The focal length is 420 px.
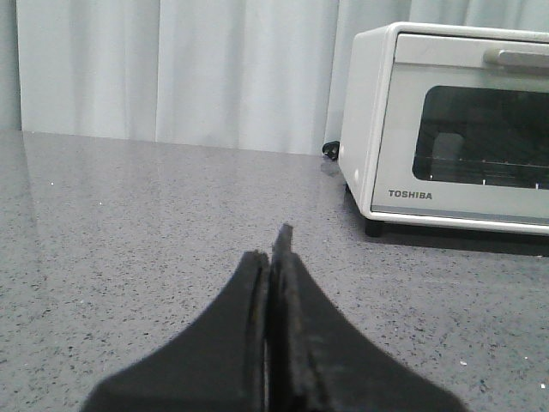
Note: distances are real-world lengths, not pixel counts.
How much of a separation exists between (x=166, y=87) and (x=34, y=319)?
0.562 meters

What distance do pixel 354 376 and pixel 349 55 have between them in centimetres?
73.4

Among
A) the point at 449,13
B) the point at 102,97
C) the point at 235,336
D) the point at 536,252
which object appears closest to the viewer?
the point at 235,336

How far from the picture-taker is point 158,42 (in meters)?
0.743

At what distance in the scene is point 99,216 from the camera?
0.440m

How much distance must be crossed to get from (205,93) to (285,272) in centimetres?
70.1

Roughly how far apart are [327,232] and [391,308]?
140 mm

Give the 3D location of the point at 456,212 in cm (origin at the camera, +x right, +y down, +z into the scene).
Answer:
(17.4, 2.4, 40.6)

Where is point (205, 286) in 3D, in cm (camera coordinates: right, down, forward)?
(-5.4, 7.7, 32.5)

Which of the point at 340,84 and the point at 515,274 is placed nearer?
the point at 515,274

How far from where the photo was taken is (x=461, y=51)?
0.358 meters

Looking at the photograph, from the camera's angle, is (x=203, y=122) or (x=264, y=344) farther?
(x=203, y=122)

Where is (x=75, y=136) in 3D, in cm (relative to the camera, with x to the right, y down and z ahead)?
(-37.8, -9.6, 80.3)

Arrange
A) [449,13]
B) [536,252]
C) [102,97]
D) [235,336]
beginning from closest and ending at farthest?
[235,336] → [536,252] → [449,13] → [102,97]

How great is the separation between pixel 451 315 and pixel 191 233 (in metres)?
0.240

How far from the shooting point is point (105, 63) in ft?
2.480

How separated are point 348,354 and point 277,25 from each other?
2.395 feet

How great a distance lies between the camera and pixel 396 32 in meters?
0.360

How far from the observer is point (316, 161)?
0.744 meters

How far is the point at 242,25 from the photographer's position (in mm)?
732

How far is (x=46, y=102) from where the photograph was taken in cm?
78.3

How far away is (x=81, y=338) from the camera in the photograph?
0.258 metres
